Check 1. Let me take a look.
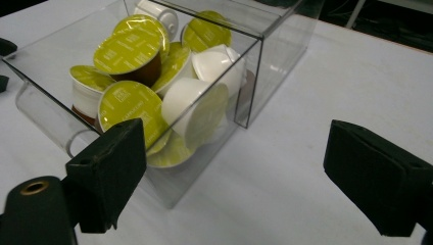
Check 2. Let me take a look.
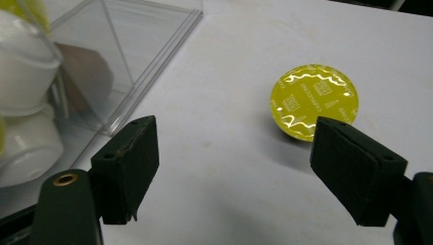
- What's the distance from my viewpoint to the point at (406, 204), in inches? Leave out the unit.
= 2.4
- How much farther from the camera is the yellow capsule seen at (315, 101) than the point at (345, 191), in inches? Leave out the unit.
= 2.9
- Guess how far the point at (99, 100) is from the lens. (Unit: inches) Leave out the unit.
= 5.6
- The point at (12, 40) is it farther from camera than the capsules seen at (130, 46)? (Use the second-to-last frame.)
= yes
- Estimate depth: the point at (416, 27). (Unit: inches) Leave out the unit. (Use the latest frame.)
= 10.4
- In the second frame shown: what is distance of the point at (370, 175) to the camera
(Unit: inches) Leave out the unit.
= 2.5
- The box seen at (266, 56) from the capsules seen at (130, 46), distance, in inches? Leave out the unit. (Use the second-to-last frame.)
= 4.2
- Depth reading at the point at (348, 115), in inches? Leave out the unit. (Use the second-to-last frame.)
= 10.2
